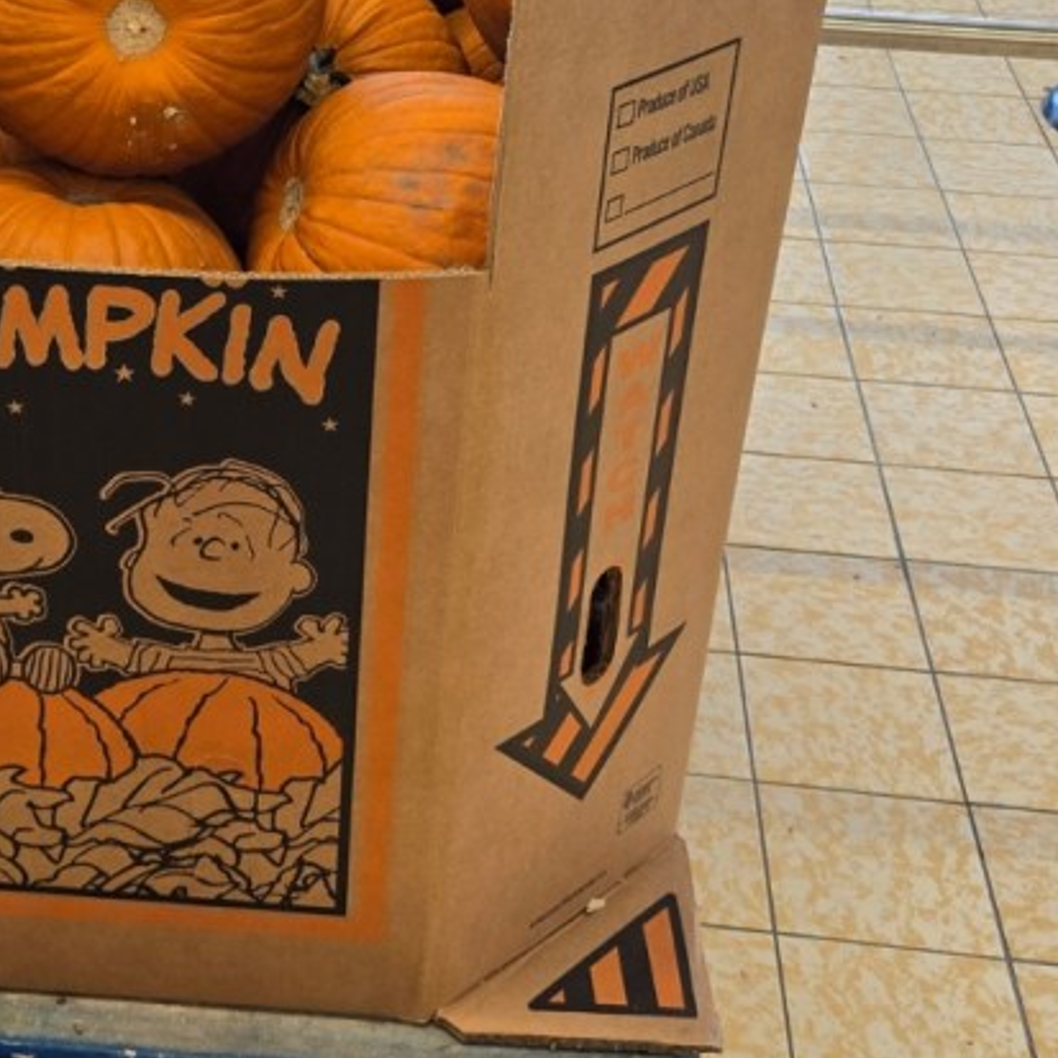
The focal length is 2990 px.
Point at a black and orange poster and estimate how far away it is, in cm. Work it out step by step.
Position in the image: (111, 577)
Endpoints: (49, 275), (172, 900)
Span in pixels = √((172 - 49)² + (900 - 275)²) = 637 px
True span ≈ 41.5 cm
Depth = focal length · true span / span in pixels = 2990 · 41.5 / 637 = 194.8 cm
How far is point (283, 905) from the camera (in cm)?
208.5
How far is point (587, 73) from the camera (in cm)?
185.8
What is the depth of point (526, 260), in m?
1.873
